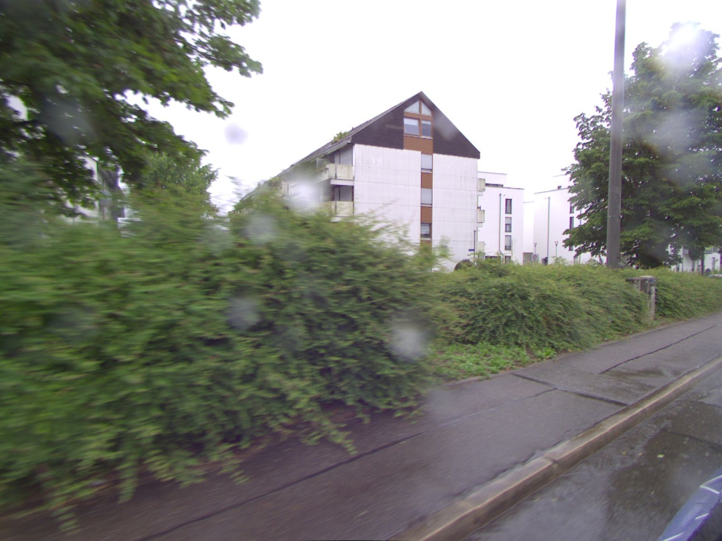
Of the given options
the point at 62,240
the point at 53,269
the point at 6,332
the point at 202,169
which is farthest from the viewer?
the point at 202,169

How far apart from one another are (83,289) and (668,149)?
2676cm

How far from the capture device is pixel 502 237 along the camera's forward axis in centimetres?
7350

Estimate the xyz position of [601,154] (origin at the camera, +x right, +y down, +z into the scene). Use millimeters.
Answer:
(12287, -5711, 22994)

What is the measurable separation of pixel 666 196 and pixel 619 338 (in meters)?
18.7

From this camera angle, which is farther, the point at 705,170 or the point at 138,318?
the point at 705,170

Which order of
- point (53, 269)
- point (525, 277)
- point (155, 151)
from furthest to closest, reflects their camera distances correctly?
point (525, 277) > point (155, 151) > point (53, 269)

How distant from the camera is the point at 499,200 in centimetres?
7303

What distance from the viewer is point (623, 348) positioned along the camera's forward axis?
293 inches

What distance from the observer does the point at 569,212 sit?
7302 centimetres

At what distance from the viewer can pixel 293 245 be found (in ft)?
96.6

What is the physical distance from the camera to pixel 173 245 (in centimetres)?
338

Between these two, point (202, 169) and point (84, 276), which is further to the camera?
point (202, 169)

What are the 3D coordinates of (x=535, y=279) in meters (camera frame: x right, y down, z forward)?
(3.18, 0.16, 8.18)

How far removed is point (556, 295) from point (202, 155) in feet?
21.0

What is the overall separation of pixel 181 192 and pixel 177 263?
2040 inches

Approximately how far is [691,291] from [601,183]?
37.5 feet

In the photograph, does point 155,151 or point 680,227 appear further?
point 680,227

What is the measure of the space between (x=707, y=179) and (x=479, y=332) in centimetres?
2358

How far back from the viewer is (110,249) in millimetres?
2989

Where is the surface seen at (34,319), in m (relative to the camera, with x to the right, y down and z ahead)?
(-1.88, 0.27, 2.56)

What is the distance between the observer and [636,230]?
2164 centimetres

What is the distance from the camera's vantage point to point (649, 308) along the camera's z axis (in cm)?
1052
